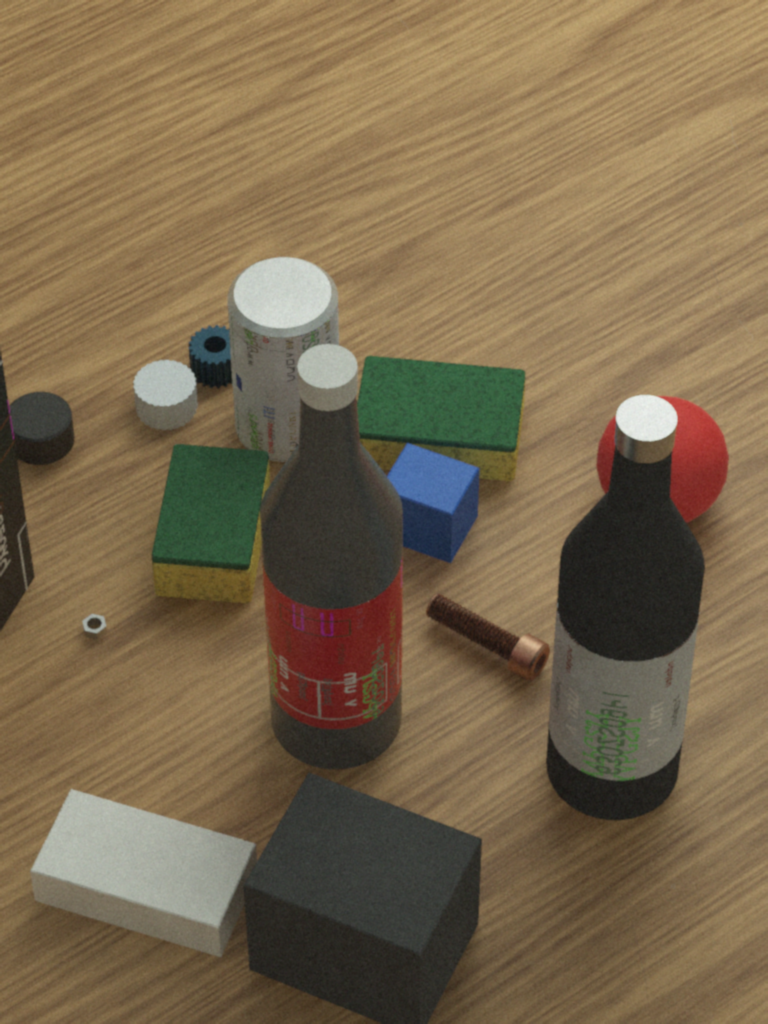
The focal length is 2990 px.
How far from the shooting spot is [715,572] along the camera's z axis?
1.802 m

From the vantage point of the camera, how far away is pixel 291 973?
1609mm

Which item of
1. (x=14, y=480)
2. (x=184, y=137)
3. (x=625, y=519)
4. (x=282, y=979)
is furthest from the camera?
(x=184, y=137)

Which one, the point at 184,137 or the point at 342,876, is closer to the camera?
the point at 342,876

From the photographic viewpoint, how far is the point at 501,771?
1.710 metres

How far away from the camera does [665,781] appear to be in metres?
1.679

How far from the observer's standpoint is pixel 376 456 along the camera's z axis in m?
1.843

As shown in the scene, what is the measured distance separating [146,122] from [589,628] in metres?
0.649

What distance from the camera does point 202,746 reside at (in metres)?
1.722

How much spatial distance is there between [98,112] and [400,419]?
37.5cm

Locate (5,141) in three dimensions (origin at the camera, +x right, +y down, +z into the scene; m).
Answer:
(-0.258, -0.253, 2.042)

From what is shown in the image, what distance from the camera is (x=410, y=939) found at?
1.539 metres

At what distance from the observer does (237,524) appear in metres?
1.777

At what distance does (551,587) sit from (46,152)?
1.643ft

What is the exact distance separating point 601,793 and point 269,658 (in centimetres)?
20.0

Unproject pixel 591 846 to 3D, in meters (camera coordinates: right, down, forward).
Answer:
(0.116, 0.188, 1.678)

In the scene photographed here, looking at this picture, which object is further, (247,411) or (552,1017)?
(247,411)
